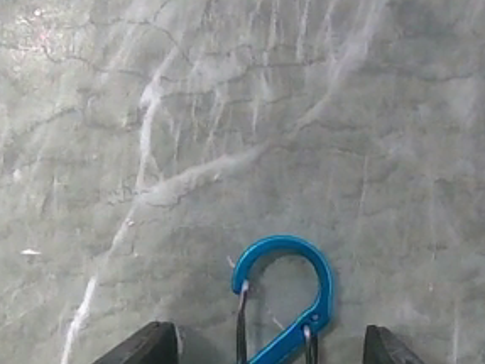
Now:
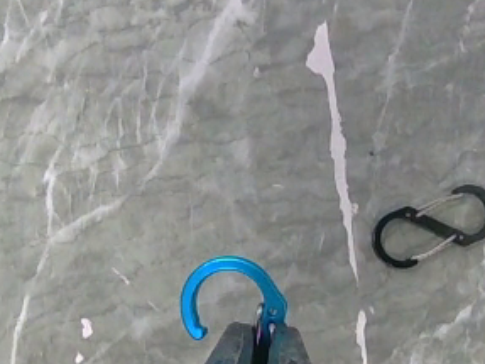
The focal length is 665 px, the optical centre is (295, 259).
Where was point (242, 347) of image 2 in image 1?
on the gripper
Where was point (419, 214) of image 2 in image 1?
out of view
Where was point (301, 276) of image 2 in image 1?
out of view
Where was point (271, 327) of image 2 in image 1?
on the gripper
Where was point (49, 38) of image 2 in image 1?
out of view
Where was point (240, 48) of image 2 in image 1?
out of view
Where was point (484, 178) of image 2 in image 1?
out of view
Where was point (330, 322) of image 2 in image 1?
out of view
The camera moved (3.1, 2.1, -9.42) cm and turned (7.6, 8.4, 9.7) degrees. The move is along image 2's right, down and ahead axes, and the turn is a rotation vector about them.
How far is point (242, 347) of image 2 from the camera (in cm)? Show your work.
In image 1: it moves with the camera, so can't triangulate
Estimated depth ≈ 12.3 cm
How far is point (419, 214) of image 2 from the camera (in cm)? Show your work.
In image 1: out of view, so can't triangulate
Estimated depth ≈ 25.3 cm
